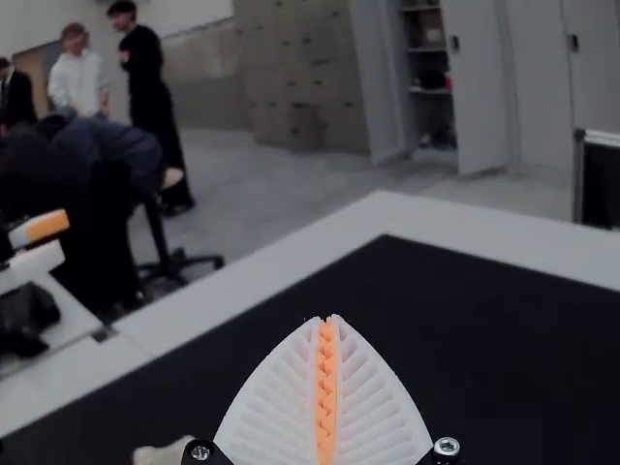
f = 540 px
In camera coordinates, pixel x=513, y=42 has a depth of 327 centimeters.
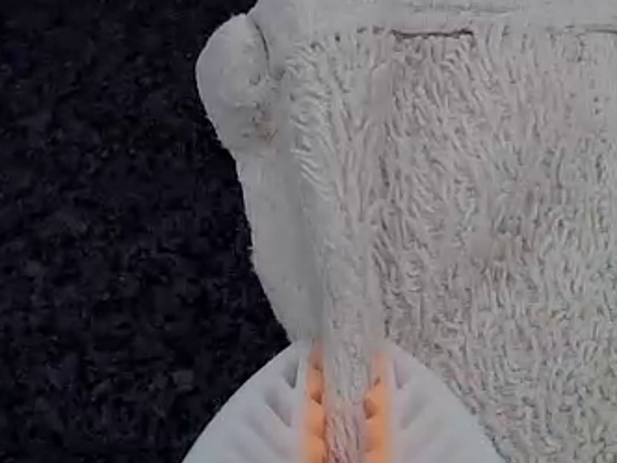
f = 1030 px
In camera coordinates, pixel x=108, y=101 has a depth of 13 centimeters.
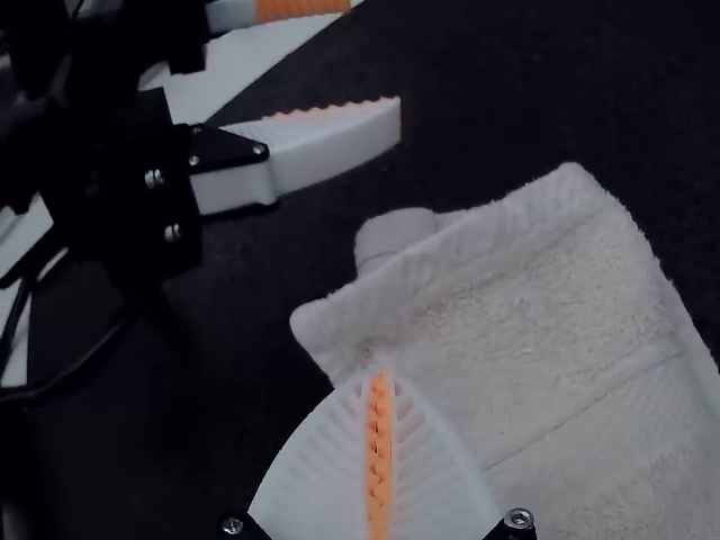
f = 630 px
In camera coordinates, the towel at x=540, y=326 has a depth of 18 centimeters.
